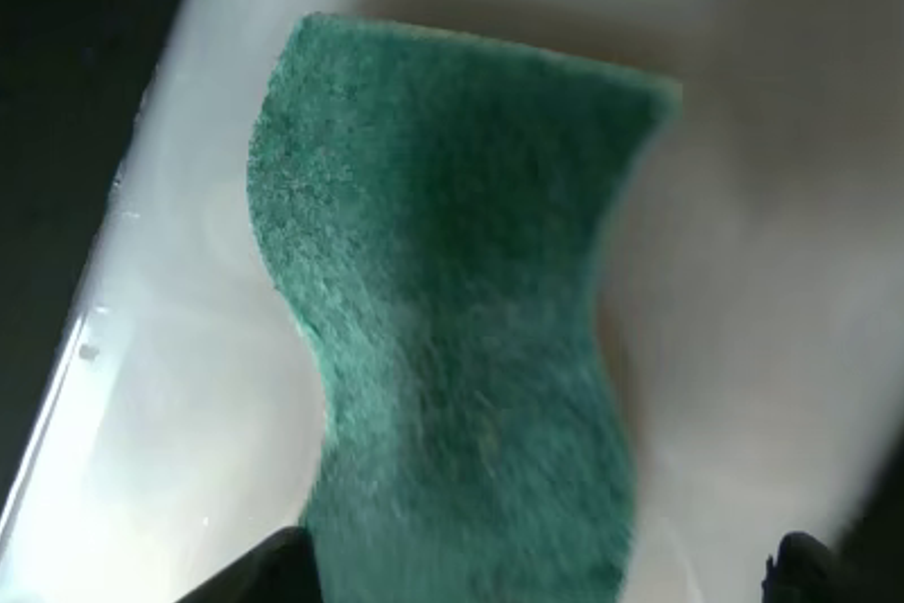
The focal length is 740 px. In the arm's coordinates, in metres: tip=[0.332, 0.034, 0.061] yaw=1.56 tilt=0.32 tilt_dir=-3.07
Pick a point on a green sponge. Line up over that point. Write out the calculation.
Green sponge: at (444, 143)
Going straight down, the gripper lands at: (545, 468)
Error right in the image ~ -0.017 m
Error up in the image ~ 0.057 m
Image right, in the arm's axes = (cos(yaw), sin(yaw)) = (cos(1.56), sin(1.56)) = (0.011, 1.000)
Image up, in the arm's axes = (-sin(yaw), cos(yaw)) = (-1.000, 0.011)
Move = error right * image right + error up * image up = -0.017 * (0.011, 1.000) + 0.057 * (-1.000, 0.011) = (-0.057, -0.016) m
Goal = tip + move = (0.332, 0.034) + (-0.057, -0.016) = (0.275, 0.018) m
Distance to move = sqrt((-0.057)**2 + (-0.016)**2) = 0.059 m
Lined up to begin with (within 0.02 m)? 0.059 >= 0.02, so no
